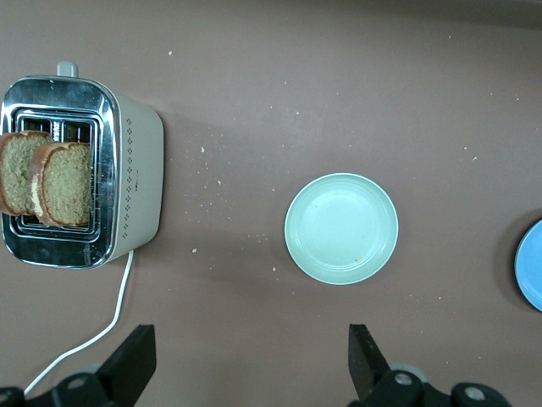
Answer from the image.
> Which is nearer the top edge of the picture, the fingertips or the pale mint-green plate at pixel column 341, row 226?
the pale mint-green plate at pixel column 341, row 226
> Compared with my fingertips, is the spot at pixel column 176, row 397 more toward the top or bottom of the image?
bottom
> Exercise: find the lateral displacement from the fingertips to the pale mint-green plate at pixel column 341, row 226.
right: 13.1 centimetres
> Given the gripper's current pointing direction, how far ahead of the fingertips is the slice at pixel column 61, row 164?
23.7 centimetres
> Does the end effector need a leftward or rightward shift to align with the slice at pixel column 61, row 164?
left
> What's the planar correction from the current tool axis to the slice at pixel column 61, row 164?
left: 24.6 centimetres / up: 9.3 centimetres
